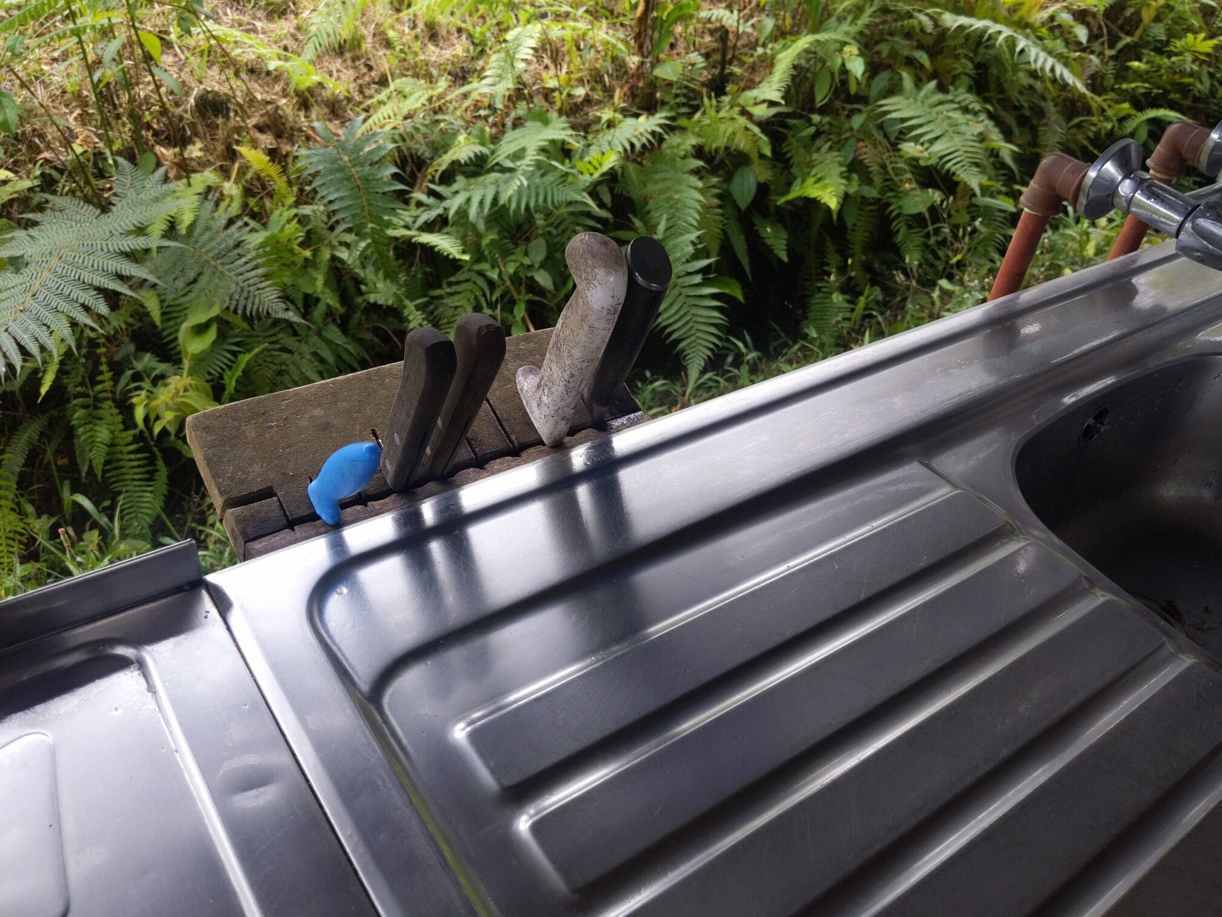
**Quick one: depth of the black knife handle @ (631, 322)?
A. 585 mm
B. 335 mm
C. 1022 mm
D. 192 mm**
A.

**length the bone-colored knife handle @ (576, 335) please
A. 191 mm
B. 296 mm
C. 123 mm**
C.

**Depth of the copper pipe @ (1038, 216) from the viewer?
A. 795 mm
B. 1361 mm**
A.

